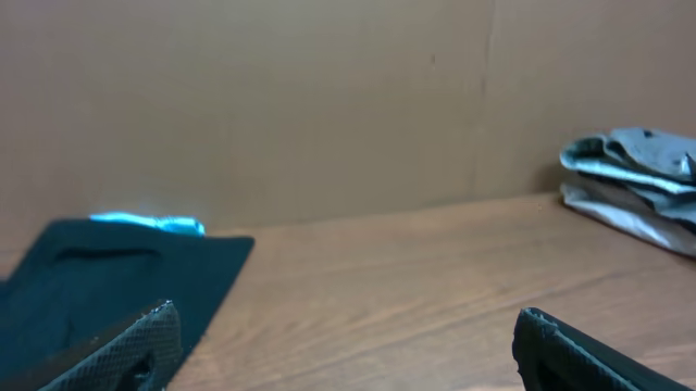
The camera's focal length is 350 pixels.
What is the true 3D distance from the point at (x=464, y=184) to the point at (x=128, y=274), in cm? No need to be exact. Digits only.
57

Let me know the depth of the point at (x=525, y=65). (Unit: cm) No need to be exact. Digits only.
60

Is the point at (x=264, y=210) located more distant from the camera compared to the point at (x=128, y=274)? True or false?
true

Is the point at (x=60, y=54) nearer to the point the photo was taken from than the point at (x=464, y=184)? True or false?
true

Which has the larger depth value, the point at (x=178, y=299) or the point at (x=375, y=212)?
point at (x=375, y=212)

